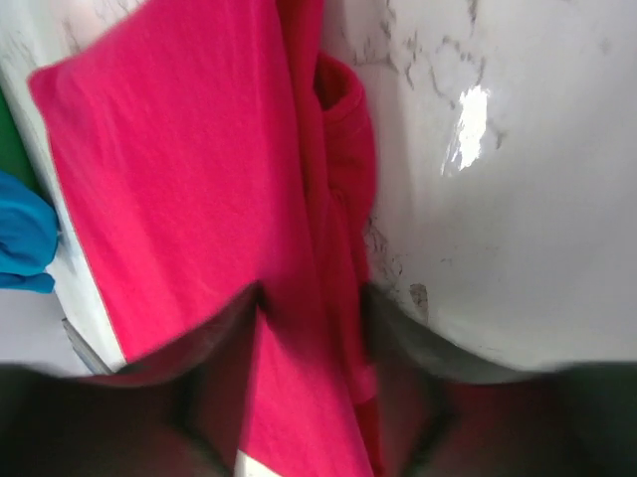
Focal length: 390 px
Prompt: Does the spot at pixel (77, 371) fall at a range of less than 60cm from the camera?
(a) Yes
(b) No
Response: (b)

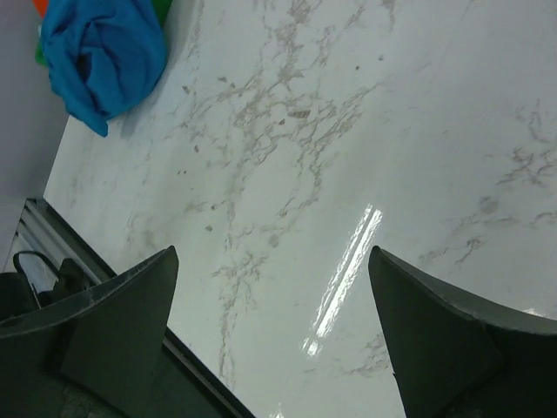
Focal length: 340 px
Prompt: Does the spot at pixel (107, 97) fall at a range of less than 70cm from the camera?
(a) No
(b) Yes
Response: (b)

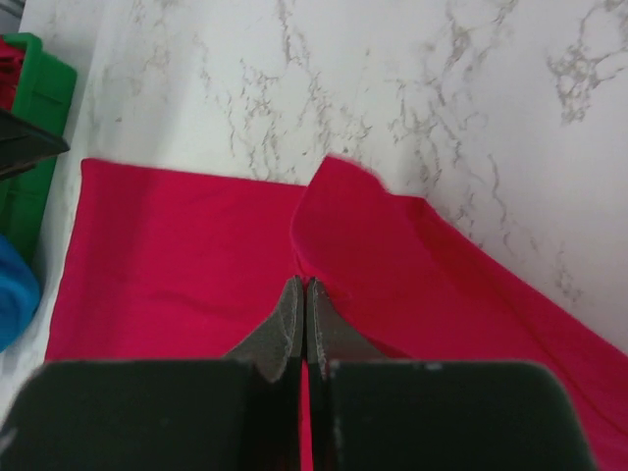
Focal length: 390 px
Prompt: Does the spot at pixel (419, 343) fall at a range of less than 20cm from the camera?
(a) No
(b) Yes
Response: (a)

